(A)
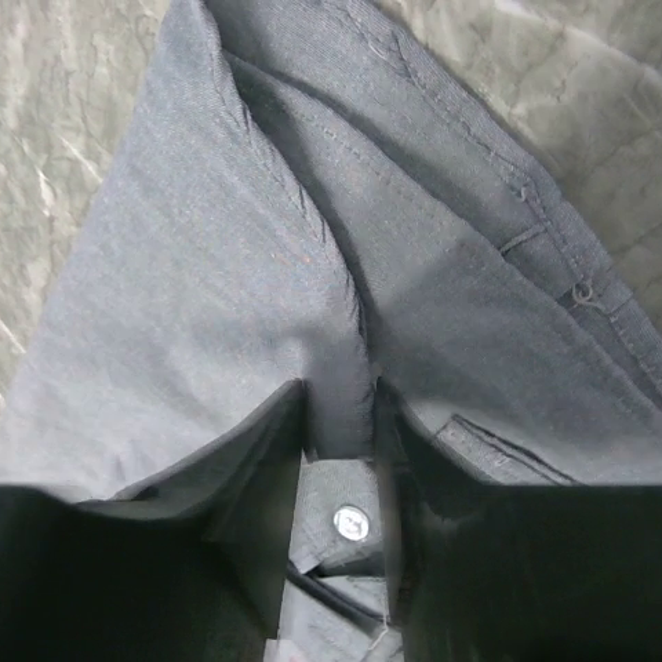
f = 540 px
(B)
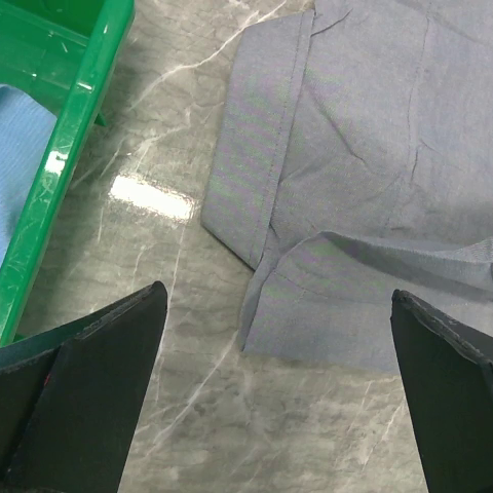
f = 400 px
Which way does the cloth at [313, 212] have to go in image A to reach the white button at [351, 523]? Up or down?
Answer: Down
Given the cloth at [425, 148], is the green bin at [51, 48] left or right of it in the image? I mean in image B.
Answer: Left
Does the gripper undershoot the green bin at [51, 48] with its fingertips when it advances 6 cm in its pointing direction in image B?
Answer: Yes
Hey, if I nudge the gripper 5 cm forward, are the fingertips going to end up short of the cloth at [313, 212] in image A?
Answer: No
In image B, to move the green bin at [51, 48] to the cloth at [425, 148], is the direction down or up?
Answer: Down
